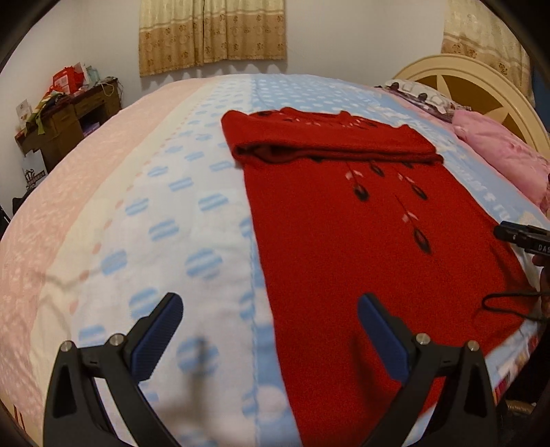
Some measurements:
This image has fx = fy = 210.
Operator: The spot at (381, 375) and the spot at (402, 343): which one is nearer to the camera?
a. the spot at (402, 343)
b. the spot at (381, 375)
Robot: a. the spot at (402, 343)
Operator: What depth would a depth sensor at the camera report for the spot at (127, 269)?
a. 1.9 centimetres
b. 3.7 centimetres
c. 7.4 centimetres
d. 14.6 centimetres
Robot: d. 14.6 centimetres
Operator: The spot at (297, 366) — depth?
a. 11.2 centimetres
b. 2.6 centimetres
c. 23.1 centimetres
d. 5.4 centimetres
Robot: a. 11.2 centimetres
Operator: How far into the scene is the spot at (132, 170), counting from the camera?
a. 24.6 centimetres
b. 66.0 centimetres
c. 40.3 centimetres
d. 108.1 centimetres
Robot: a. 24.6 centimetres
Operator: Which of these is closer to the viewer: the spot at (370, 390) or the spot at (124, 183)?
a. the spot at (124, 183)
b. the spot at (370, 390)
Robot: b. the spot at (370, 390)
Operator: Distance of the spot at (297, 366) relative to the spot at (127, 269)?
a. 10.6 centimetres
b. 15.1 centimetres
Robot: b. 15.1 centimetres
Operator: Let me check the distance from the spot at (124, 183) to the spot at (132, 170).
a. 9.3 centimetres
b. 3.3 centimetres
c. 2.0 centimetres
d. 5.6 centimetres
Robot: b. 3.3 centimetres
